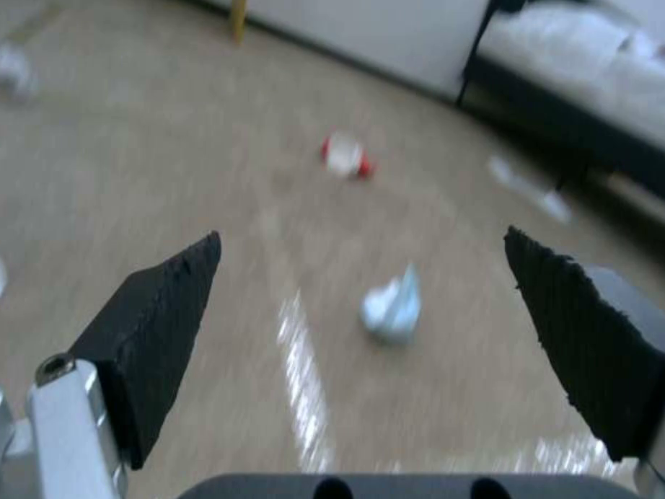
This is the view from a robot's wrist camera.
[request] Quick one: depth of point (566,120) (cm)?
[reply] 173.8
[request] Please tell me the depth of point (447,326) as seen from the camera. Give it in cm.
[reply] 53.8
[request] Estimate the distance between the camera and point (267,369). Give it in cm.
[reply] 38.1
